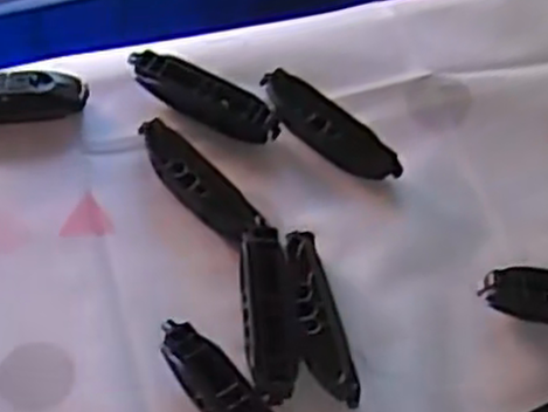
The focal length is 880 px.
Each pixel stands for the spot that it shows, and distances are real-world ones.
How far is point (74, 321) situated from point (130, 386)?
3.8cm

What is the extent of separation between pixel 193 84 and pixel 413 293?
0.144 metres

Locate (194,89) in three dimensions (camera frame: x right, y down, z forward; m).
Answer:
(-0.039, -0.056, 0.432)

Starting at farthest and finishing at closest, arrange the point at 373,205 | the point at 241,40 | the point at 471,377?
the point at 241,40 > the point at 373,205 > the point at 471,377

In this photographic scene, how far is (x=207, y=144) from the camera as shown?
433 millimetres

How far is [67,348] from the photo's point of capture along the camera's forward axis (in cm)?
36.6

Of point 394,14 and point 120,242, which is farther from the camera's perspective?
point 394,14

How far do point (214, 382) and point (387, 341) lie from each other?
8.2 cm

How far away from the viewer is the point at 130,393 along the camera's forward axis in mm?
365

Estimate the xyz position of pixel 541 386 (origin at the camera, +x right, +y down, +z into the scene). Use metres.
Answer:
(0.113, 0.078, 0.388)

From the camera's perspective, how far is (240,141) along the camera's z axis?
1.421 feet

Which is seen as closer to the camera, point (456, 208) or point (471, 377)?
point (471, 377)

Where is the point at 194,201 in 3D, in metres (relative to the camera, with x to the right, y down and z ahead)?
(-0.037, -0.002, 0.404)

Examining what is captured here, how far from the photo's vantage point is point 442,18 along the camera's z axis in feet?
1.624

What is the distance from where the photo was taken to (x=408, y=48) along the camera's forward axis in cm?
47.8

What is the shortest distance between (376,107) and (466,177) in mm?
57

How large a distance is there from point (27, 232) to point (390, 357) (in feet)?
0.563

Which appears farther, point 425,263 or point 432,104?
point 432,104

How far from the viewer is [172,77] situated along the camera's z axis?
0.433m

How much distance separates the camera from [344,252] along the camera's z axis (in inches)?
16.04

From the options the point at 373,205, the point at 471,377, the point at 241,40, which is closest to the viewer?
the point at 471,377

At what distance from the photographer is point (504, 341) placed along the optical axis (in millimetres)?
400

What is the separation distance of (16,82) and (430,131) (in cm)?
20.5
